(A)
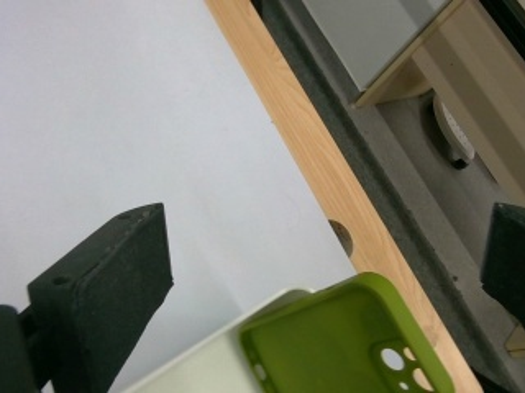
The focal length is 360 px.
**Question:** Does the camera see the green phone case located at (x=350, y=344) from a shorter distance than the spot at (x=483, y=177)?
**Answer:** yep

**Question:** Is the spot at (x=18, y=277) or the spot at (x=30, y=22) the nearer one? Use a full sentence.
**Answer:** Comparing how far the spot at (x=18, y=277) and the spot at (x=30, y=22) are from the camera, the nearer is the spot at (x=18, y=277).

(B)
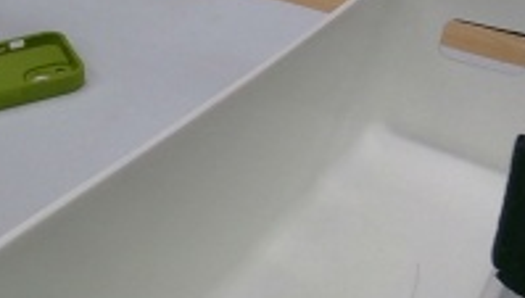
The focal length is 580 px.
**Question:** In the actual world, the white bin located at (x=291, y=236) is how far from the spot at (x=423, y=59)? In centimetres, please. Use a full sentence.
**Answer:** The spot at (x=423, y=59) lies at a distance from the white bin located at (x=291, y=236) of about 11.8 centimetres.

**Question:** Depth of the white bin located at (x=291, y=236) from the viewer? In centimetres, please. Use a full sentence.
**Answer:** The white bin located at (x=291, y=236) appears at a camera distance of 27.0 centimetres.

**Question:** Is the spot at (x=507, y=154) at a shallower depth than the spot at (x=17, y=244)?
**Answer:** nope

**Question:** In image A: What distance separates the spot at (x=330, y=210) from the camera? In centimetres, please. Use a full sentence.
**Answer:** The range from the camera to the spot at (x=330, y=210) is 40.6 centimetres.

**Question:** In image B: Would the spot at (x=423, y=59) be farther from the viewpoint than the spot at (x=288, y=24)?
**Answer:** nope

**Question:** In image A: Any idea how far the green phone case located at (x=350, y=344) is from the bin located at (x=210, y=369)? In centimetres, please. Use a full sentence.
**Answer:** The straight-line distance between the green phone case located at (x=350, y=344) and the bin located at (x=210, y=369) is 11.6 centimetres.

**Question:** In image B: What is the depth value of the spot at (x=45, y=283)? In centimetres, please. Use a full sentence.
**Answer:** The z-distance from the camera to the spot at (x=45, y=283) is 14.9 centimetres.

